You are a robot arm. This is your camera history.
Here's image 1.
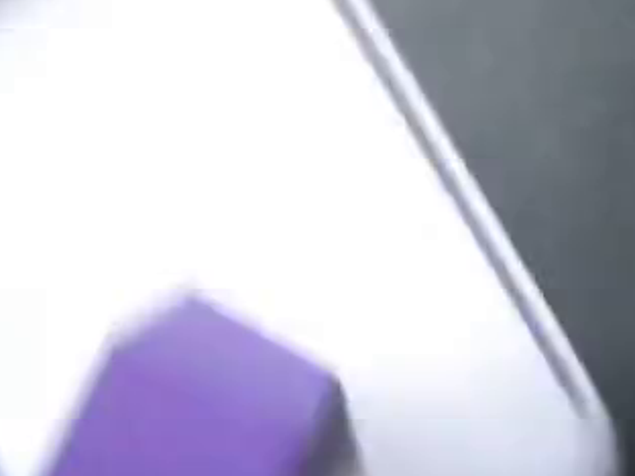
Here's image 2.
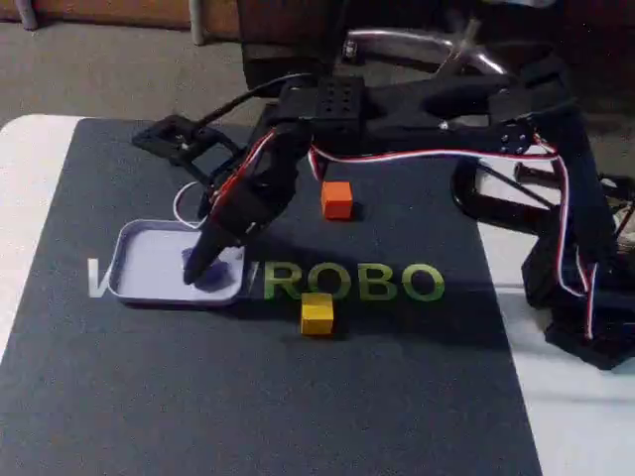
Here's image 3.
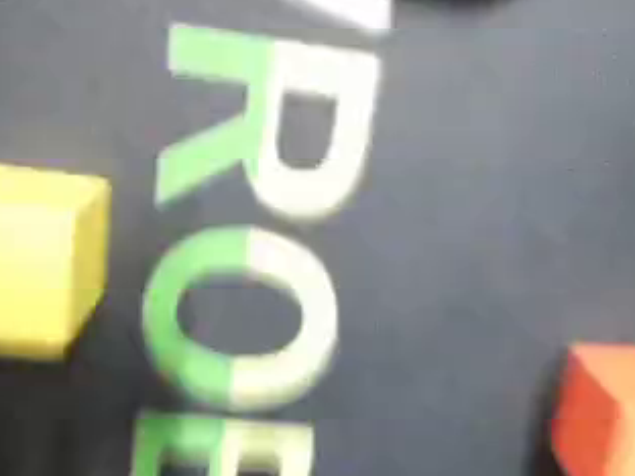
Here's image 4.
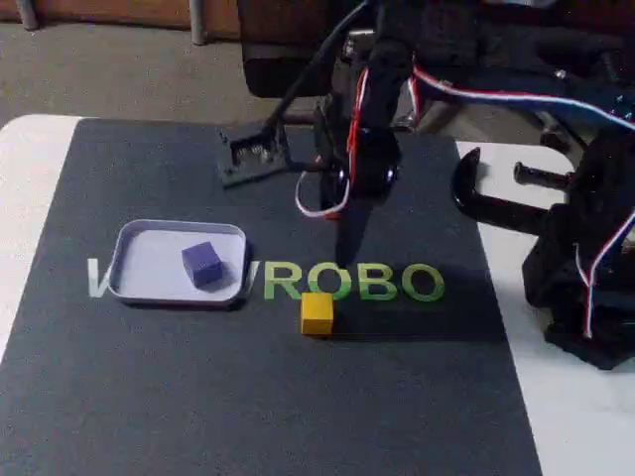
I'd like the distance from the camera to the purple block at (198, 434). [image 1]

The camera is 9.1 cm from the purple block at (198, 434).

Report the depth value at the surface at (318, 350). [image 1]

Around 11.3 cm.

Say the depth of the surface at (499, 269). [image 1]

The camera is 10.5 cm from the surface at (499, 269).

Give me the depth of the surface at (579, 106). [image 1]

10.0 cm or so.

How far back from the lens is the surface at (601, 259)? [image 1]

Its depth is about 10.2 cm.

